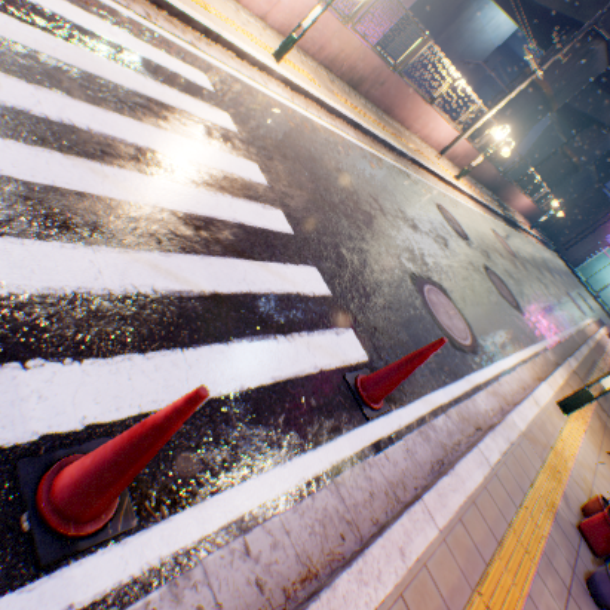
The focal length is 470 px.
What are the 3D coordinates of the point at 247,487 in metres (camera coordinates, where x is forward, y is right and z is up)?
(2.73, -0.29, -0.95)

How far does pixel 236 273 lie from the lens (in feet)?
12.4

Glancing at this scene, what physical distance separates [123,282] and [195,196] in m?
1.33

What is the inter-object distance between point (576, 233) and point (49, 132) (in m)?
39.2

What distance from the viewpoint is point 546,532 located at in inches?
176

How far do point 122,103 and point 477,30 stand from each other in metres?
32.3

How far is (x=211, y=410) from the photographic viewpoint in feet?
9.35

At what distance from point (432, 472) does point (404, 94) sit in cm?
1162

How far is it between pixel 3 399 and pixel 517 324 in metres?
9.66

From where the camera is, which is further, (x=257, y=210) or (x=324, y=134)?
(x=324, y=134)

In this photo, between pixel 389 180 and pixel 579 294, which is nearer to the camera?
pixel 389 180

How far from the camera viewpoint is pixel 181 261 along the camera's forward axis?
11.1 feet

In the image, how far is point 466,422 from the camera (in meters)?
5.15

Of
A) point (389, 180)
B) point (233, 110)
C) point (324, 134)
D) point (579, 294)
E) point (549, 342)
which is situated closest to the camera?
point (233, 110)

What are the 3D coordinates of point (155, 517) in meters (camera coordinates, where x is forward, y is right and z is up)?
(2.30, -0.64, -0.91)

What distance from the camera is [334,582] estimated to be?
2.50m

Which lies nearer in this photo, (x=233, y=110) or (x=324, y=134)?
(x=233, y=110)

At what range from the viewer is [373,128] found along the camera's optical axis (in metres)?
10.6

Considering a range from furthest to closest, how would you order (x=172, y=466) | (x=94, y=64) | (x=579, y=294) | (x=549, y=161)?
1. (x=549, y=161)
2. (x=579, y=294)
3. (x=94, y=64)
4. (x=172, y=466)

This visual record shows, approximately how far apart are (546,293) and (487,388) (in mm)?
12191

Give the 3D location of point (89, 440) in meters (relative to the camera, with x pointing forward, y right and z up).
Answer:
(2.28, -0.93, -0.57)

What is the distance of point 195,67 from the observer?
565 cm

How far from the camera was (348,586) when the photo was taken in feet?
8.34
